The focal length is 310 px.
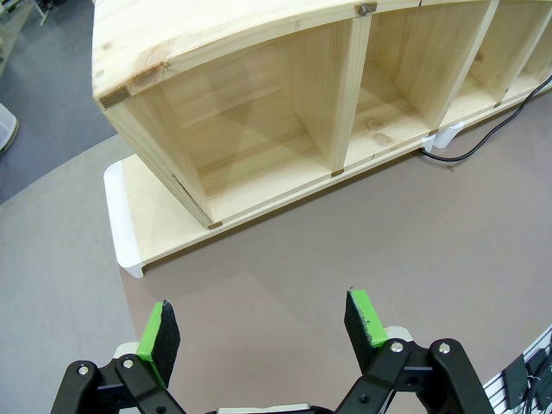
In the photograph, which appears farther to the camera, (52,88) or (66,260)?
(52,88)

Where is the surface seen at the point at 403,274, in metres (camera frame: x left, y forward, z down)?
(-0.195, 0.446, 0.096)

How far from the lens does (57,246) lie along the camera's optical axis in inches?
34.09

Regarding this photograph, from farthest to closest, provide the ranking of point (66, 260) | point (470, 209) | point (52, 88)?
point (52, 88)
point (66, 260)
point (470, 209)

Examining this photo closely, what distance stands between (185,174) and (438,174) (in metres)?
0.420

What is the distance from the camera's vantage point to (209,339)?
438 millimetres

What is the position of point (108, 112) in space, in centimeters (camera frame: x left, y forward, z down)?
(11.9, 19.2, -7.0)

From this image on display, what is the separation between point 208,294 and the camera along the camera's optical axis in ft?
1.522

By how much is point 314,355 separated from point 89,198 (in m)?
0.881

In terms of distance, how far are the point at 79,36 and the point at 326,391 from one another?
2.693m

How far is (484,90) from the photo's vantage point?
47.6cm

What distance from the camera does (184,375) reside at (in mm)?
420

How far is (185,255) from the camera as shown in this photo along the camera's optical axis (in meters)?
0.490

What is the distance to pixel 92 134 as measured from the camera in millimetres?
1423

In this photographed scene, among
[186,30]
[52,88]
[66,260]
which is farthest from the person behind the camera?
[52,88]

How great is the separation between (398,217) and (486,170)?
218mm

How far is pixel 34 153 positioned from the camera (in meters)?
1.439

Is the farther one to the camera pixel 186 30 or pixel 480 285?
pixel 480 285

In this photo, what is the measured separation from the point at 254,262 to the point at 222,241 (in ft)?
0.211

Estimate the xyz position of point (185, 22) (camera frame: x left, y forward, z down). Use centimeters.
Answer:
(6.6, 19.2, -13.7)

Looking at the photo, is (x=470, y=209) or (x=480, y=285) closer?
(x=480, y=285)

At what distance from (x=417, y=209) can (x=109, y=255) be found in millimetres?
827

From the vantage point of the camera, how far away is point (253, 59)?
428 millimetres
